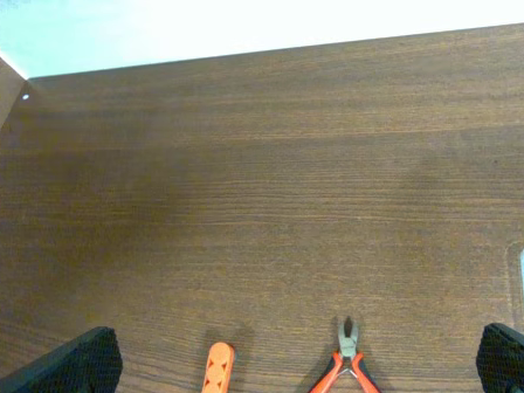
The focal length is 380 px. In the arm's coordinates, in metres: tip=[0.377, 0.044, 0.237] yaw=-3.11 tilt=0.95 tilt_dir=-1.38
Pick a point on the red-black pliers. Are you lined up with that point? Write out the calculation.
Red-black pliers: at (349, 354)
Going straight down, the gripper lands at: (363, 388)
Offset right in the image ≈ -0.010 m
Offset up in the image ≈ 0.025 m
Image right, in the arm's axes = (cos(yaw), sin(yaw)) = (cos(-3.11), sin(-3.11)) = (-1.000, -0.032)
Image up, in the arm's axes = (-sin(yaw), cos(yaw)) = (0.032, -1.000)
Move = offset right × image right + offset up × image up = -0.010 × (-1.000, -0.032) + 0.025 × (0.032, -1.000) = (0.011, -0.025) m
Goal = tip + move = (0.377, 0.044) + (0.011, -0.025) = (0.388, 0.019) m
Length of the move = √(0.011² + (-0.025)²) = 0.027 m
Lined up (within 0.02 m)? 0.027 ≥ 0.02, so no
